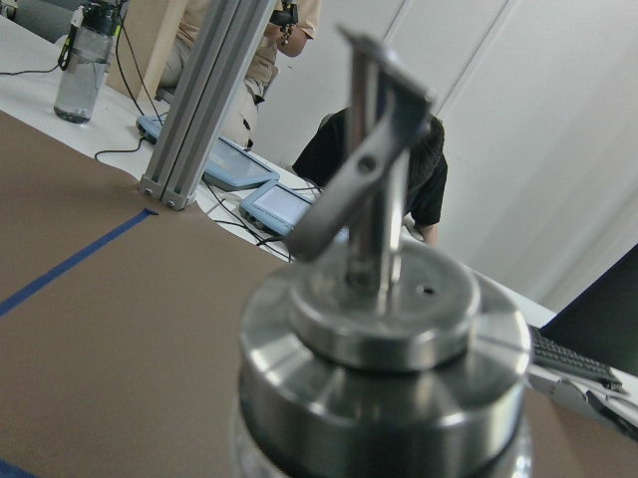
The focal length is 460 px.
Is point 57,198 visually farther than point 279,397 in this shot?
Yes

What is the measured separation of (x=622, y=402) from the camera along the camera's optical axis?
1.008 m

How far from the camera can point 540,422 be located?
599 mm

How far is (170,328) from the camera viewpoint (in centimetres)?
42.9

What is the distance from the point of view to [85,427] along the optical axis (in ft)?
1.026

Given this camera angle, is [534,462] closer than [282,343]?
No

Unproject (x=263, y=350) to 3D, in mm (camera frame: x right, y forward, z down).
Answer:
(-17, 140, 34)

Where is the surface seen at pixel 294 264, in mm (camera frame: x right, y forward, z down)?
(-9, 165, 10)

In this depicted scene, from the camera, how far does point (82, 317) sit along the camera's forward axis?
1.284ft

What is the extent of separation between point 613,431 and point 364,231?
732 millimetres

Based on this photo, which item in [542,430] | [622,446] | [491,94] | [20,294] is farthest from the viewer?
[491,94]

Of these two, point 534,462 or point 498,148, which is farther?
point 498,148

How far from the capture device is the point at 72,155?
605 millimetres

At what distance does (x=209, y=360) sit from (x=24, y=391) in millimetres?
146

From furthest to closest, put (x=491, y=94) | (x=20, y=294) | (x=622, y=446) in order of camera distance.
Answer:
(x=491, y=94)
(x=622, y=446)
(x=20, y=294)

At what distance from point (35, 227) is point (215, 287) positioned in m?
0.188

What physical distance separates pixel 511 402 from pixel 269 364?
71 mm

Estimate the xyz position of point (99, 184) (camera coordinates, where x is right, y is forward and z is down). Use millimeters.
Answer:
(-277, 578, -66)

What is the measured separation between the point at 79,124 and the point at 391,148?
38.21 inches

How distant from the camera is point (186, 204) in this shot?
0.608 meters

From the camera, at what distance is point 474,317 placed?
0.139 metres

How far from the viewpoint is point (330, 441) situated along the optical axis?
0.405 ft

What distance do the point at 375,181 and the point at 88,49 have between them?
937mm
